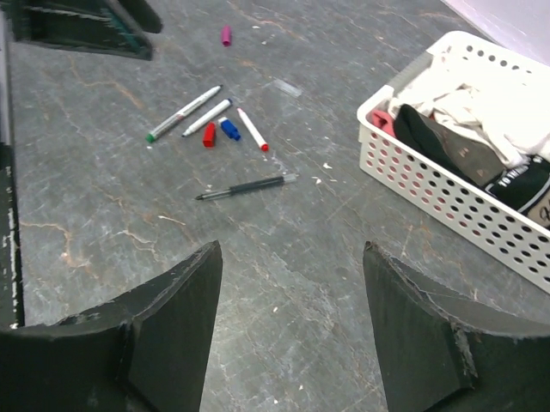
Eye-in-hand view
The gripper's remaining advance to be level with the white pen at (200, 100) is 35.3 centimeters.
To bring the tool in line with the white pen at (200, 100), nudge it left.
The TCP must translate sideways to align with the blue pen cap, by 8.4 centimeters to the left.
